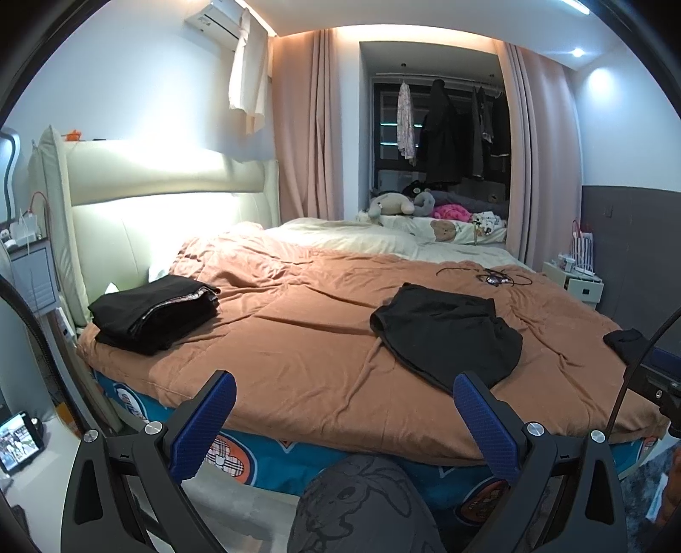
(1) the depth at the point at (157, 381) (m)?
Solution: 0.37 m
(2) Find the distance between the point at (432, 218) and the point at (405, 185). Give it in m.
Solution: 0.77 m
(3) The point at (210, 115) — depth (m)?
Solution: 1.14 m
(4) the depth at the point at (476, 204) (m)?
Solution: 1.87 m
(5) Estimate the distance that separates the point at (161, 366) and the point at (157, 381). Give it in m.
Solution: 0.04 m
